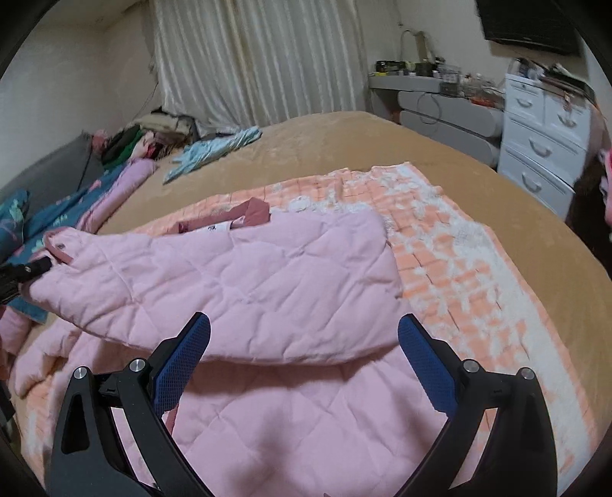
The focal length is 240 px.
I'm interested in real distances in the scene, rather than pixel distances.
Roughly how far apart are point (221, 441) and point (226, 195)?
0.517m

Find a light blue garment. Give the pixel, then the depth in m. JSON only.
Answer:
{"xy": [214, 151], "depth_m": 0.925}

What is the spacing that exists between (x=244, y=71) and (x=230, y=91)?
0.863 feet

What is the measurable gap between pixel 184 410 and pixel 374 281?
233mm

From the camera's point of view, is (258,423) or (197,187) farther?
(197,187)

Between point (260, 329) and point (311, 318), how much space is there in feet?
0.148

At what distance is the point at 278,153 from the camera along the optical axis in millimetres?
790

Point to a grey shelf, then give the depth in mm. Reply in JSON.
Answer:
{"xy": [446, 111], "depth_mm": 1130}

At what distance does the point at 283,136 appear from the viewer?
1.004 meters

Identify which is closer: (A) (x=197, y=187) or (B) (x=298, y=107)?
(A) (x=197, y=187)

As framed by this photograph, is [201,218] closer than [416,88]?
Yes

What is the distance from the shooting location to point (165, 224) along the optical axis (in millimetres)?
544

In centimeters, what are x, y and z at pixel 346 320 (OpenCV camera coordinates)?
(3.7, 5.9, 19.6)

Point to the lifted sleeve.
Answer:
(95, 280)

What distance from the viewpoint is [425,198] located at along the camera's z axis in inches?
15.56

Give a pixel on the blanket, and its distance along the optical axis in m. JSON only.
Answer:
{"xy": [458, 248], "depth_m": 0.289}

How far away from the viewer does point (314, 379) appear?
189 mm

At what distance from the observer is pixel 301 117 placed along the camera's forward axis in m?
1.360

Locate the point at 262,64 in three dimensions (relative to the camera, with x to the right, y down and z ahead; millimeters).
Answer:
(-432, -1946, 1829)

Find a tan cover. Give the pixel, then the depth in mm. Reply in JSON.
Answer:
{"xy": [344, 153], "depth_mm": 655}

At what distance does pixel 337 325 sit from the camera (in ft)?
0.636

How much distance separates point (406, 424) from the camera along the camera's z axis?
0.132 metres
